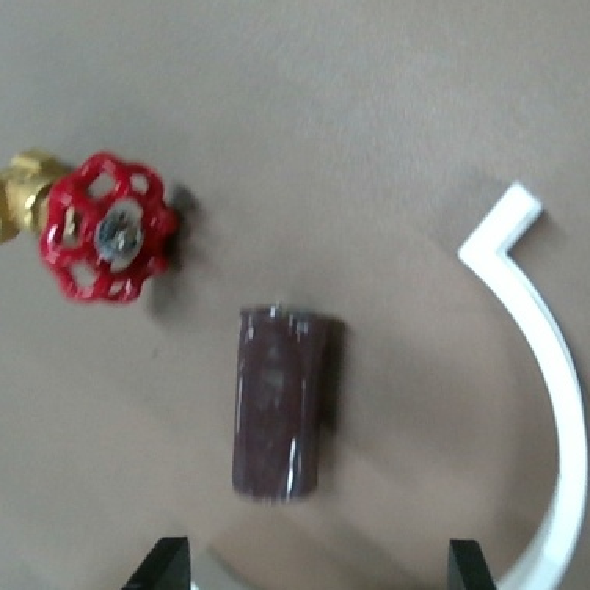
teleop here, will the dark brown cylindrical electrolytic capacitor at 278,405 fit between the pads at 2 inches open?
Yes.
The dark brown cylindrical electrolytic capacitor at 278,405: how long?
2.5 inches.
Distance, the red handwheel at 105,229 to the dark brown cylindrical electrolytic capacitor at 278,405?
3.0 inches.
